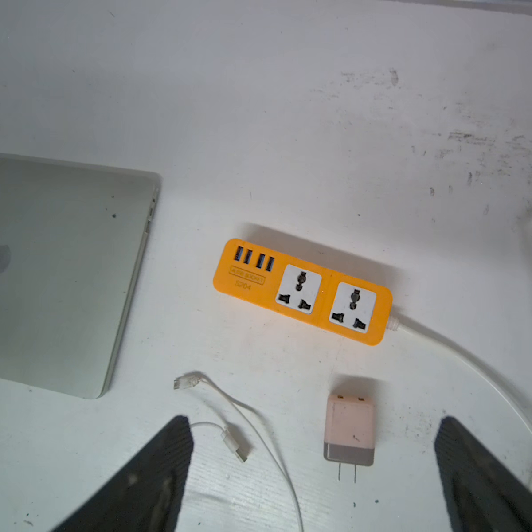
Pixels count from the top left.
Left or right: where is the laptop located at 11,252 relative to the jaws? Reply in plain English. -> Pretty sure it's left.
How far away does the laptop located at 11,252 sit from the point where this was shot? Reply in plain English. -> Depth: 30.9 centimeters.
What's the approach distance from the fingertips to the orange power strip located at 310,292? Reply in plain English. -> Roughly 16.1 centimeters ahead of the tips.
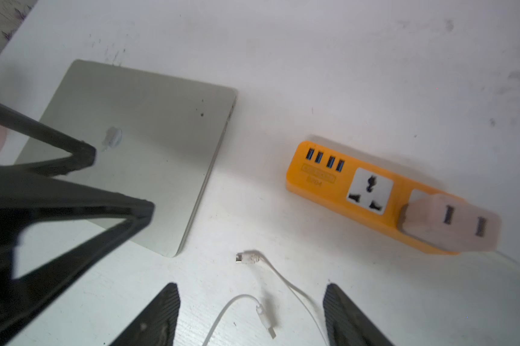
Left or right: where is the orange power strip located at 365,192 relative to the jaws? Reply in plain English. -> Pretty sure it's right.
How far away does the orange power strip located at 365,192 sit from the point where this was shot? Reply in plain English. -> Depth: 19.4 centimeters.
